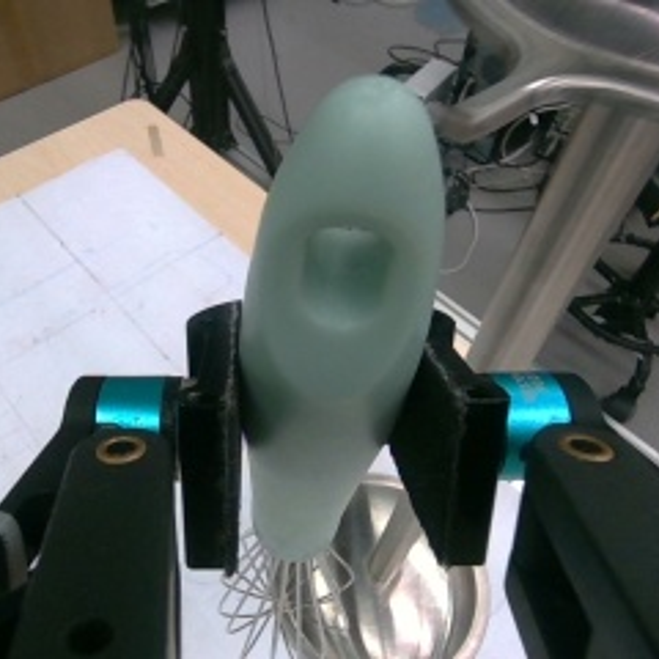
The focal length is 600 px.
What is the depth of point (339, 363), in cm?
8.1
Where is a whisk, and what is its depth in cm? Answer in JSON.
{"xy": [344, 270], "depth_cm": 7.9}
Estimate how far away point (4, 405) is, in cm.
49.8
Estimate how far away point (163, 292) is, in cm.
57.0
